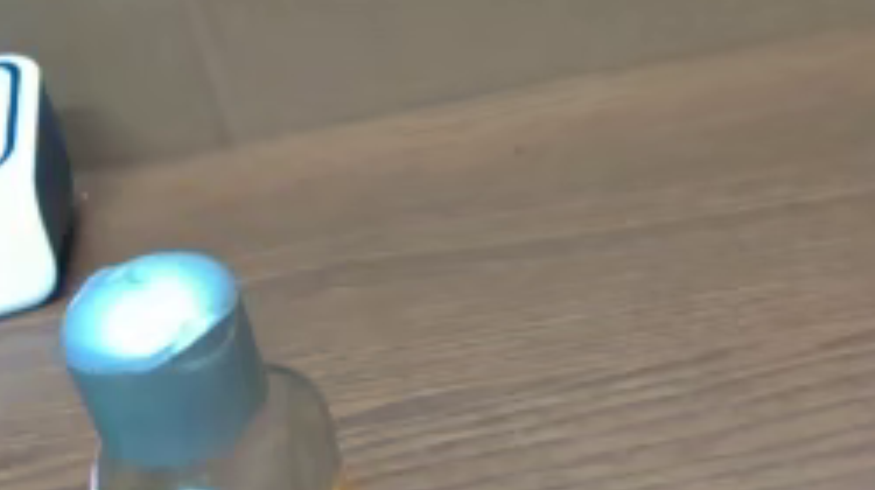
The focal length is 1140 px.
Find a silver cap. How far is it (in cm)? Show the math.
Pixel: (159, 341)
Edge pixels: (130, 261), (196, 460)
Span in the image = sqrt((196 - 130)^2 + (460 - 261)^2) = 210 px
Real span ≈ 3.5 cm
Depth = focal length * real span / span in the image = 1140 * 3.5 / 210 = 19.0 cm
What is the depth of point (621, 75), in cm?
62.0
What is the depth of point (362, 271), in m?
0.499
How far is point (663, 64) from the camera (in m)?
0.623
